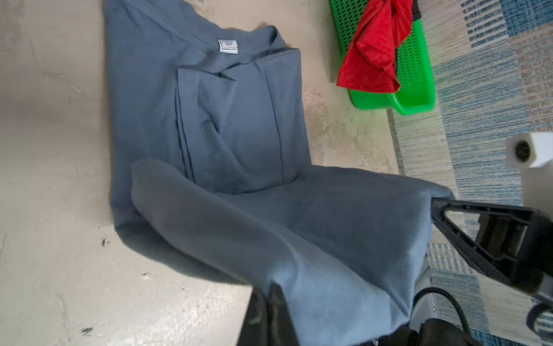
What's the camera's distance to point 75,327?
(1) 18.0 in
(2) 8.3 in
2
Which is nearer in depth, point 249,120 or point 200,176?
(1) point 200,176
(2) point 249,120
1
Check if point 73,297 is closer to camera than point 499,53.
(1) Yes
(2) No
1
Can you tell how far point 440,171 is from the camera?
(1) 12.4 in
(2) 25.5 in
2
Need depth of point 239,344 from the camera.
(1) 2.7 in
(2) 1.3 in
1
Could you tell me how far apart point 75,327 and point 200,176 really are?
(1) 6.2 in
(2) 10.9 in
1
